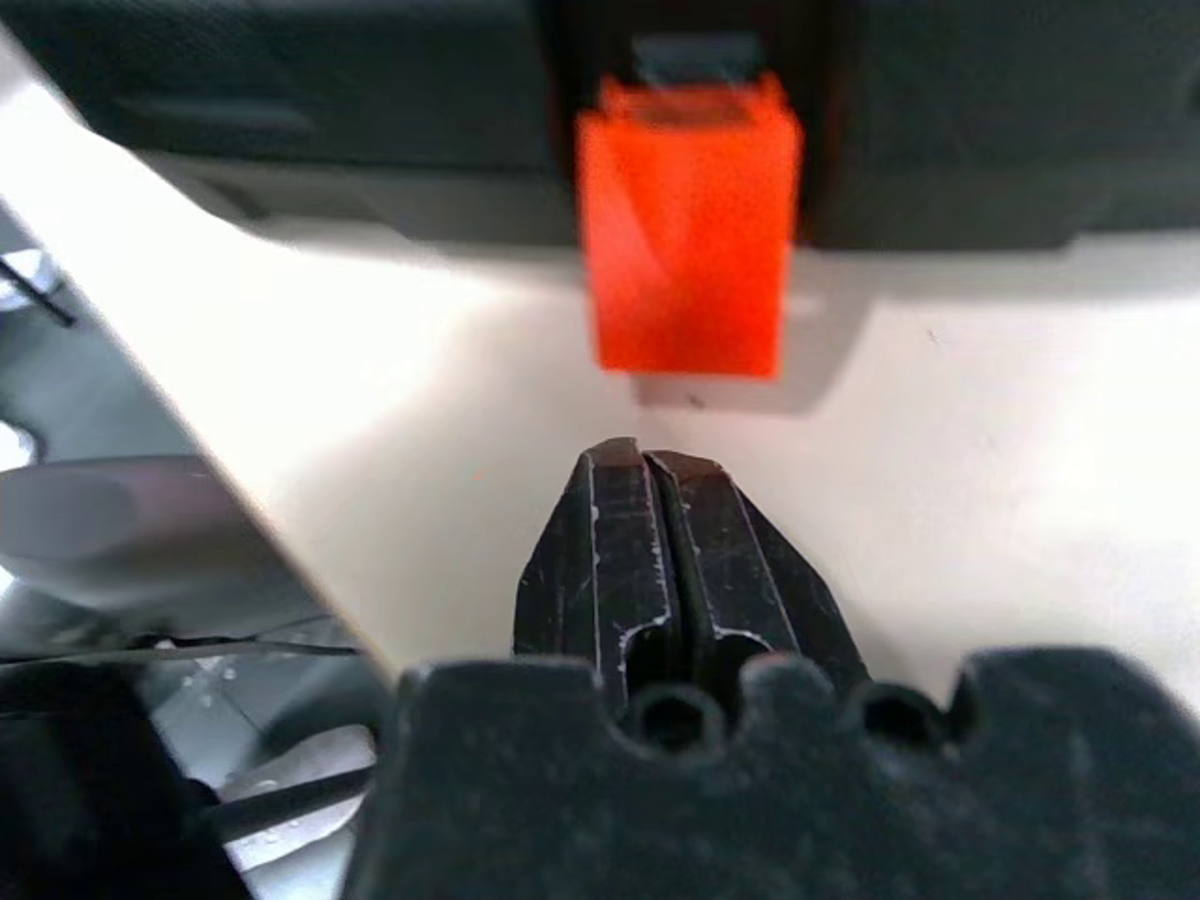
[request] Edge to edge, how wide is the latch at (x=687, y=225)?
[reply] 2.5 cm
